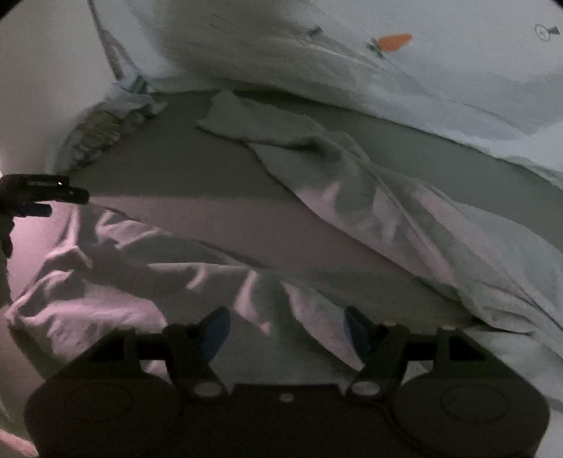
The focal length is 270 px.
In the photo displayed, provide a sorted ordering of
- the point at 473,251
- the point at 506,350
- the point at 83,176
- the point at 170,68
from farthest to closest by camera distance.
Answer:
the point at 170,68, the point at 83,176, the point at 473,251, the point at 506,350

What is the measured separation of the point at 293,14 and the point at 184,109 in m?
0.32

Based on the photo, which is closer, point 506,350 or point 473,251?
point 506,350

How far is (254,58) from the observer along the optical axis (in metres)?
0.43

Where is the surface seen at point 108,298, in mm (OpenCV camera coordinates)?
(-198, 76, 251)

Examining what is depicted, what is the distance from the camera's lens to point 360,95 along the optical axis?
417 millimetres

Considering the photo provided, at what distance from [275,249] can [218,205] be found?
0.10 meters

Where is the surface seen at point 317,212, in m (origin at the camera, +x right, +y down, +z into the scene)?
(0.042, -0.019, 0.309)

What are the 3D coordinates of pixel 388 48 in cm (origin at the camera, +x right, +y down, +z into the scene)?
(16.1, -28.2, 32.1)

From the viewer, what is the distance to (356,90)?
16.24 inches

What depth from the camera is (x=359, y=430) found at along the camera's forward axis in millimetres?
40

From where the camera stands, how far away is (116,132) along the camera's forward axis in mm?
447

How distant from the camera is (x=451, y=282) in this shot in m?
0.24

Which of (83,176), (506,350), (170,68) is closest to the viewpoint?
(506,350)

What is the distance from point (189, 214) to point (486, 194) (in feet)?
1.47

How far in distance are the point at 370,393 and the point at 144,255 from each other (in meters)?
0.30

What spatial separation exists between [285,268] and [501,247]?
0.944ft

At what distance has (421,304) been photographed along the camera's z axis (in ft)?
0.77

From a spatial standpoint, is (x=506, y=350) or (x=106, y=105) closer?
(x=506, y=350)

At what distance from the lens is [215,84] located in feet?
1.79

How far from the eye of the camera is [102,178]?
39.9 cm

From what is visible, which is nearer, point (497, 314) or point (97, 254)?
point (497, 314)

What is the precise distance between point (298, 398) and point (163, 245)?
0.931ft
